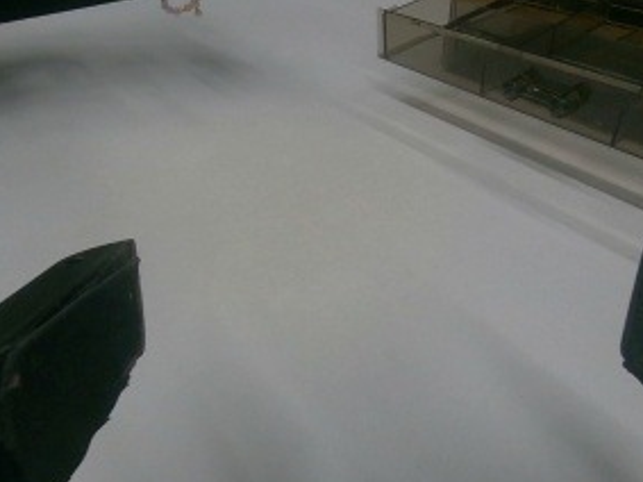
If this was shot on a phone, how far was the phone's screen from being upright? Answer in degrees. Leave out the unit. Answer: 41
